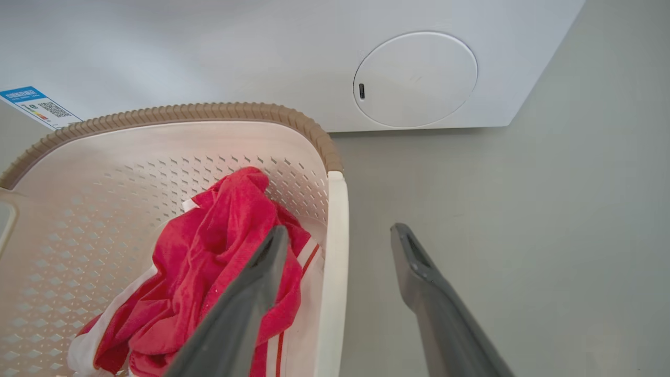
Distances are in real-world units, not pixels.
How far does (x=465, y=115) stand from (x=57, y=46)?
38.0cm

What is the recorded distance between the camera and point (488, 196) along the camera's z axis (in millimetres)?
299

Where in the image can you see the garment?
(220, 251)

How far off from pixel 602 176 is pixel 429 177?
20.0 centimetres

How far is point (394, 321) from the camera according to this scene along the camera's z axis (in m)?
0.259

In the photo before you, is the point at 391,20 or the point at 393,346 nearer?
the point at 391,20

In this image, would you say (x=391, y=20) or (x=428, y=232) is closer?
(x=391, y=20)

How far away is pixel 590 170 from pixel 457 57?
242 mm

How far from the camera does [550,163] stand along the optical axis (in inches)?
11.94

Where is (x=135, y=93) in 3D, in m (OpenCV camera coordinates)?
(-0.204, -0.097, 0.254)

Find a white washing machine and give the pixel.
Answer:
[261,47]

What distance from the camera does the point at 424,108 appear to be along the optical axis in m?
0.257

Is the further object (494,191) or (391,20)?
(494,191)

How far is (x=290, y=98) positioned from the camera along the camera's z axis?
0.253 m

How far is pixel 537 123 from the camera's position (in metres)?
0.328

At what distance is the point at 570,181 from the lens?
0.953 feet

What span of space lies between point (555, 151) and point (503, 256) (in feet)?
0.514

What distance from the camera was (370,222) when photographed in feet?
0.989

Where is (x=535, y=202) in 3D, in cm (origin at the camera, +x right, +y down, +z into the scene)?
(23.1, 1.7, 28.7)

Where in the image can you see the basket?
(157, 141)
